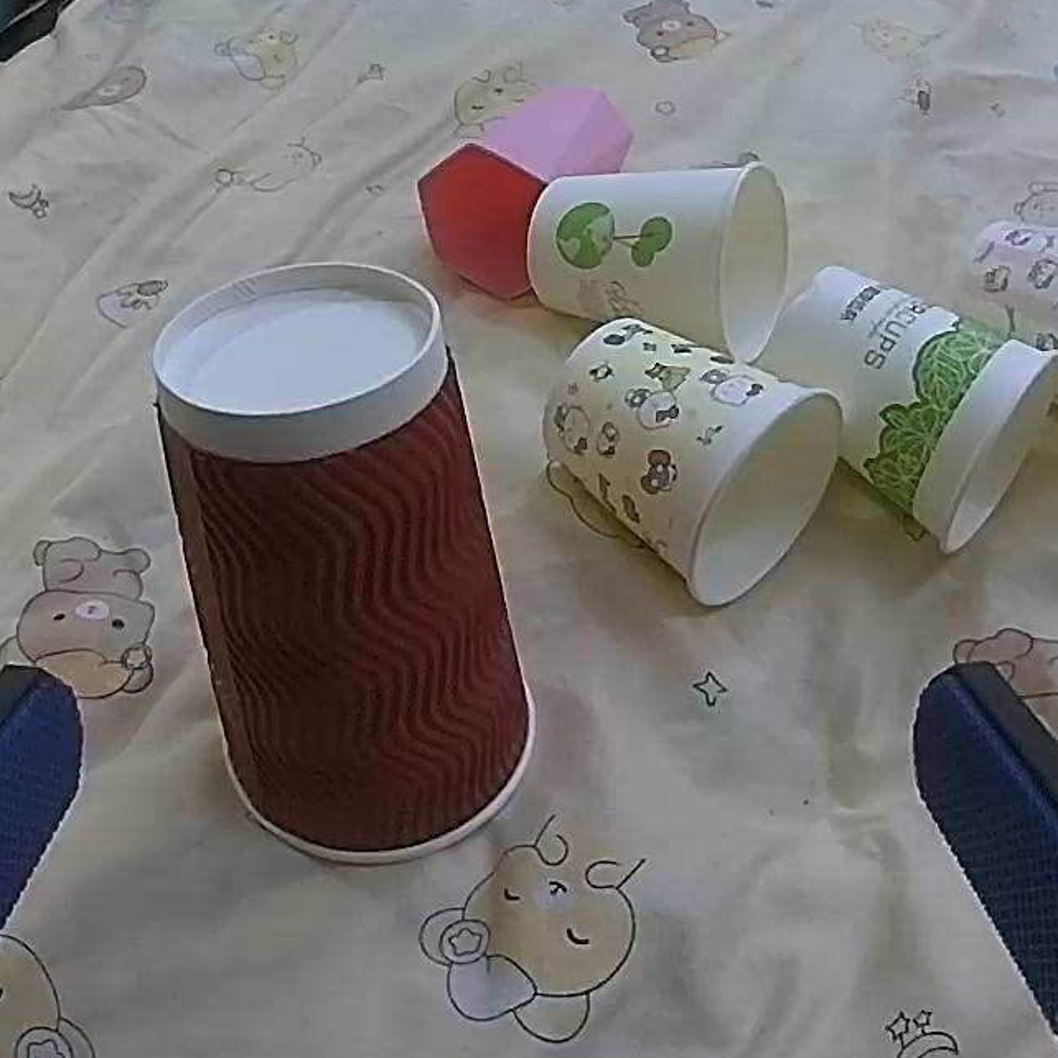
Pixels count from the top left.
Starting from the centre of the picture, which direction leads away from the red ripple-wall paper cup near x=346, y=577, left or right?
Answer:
right
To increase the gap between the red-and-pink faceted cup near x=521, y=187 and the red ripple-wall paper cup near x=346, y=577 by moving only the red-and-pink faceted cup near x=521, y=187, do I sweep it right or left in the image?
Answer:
right
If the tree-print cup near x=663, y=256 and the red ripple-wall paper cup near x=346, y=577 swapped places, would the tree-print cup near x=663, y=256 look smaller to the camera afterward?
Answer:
no
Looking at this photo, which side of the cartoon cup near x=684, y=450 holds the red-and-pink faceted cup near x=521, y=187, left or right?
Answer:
left
